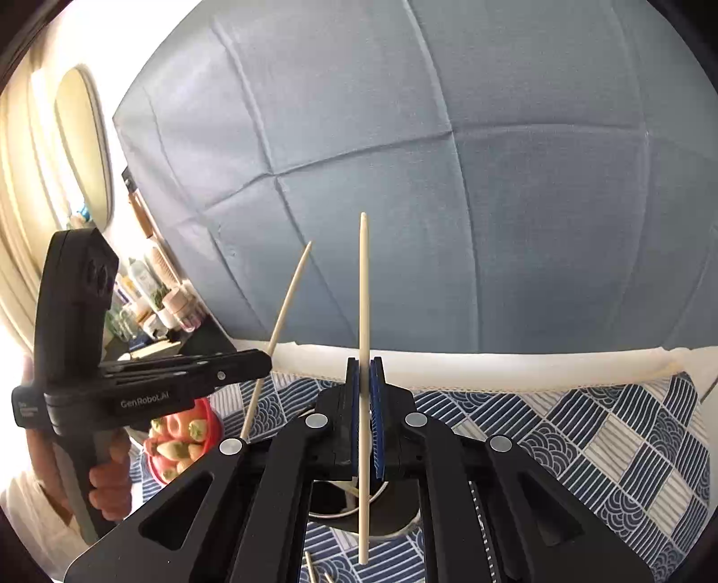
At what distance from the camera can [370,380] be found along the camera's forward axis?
0.11 meters

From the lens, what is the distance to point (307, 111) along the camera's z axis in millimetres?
235

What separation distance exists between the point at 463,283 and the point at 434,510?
28.7cm

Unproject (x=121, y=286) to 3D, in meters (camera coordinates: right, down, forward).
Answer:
(-0.708, -0.035, 0.602)

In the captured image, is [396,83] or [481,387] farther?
[481,387]

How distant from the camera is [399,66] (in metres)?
0.18

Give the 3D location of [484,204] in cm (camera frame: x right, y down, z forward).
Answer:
(12.2, -9.1, 23.6)

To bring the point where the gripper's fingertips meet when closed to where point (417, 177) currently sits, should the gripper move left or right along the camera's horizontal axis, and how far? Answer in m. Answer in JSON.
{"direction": "right", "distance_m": 0.056}

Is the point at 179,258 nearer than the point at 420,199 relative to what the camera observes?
No

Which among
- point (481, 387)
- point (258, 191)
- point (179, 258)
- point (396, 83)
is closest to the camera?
point (396, 83)

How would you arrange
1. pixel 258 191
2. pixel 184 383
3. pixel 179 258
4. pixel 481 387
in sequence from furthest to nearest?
pixel 179 258 → pixel 481 387 → pixel 258 191 → pixel 184 383

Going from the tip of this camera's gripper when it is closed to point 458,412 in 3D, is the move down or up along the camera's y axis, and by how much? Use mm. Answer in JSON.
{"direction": "down", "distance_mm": 114}

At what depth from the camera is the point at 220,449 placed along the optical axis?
0.06 m

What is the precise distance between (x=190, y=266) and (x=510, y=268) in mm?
572

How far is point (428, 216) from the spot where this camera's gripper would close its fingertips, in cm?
19.7

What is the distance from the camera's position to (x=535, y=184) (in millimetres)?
202

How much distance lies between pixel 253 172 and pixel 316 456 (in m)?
0.33

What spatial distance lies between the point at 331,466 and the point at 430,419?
0.03m

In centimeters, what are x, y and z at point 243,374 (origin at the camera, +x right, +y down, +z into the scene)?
(-7.1, 4.8, 15.8)

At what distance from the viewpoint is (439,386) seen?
375mm

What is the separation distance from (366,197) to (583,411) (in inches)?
14.95

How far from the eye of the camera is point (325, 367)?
0.47 m

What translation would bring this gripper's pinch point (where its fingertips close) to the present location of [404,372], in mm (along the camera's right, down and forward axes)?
(71, 79, 286)

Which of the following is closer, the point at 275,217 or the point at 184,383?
the point at 184,383

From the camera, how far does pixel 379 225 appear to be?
0.972 ft

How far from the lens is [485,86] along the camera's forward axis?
0.540ft

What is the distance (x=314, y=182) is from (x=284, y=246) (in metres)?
0.11
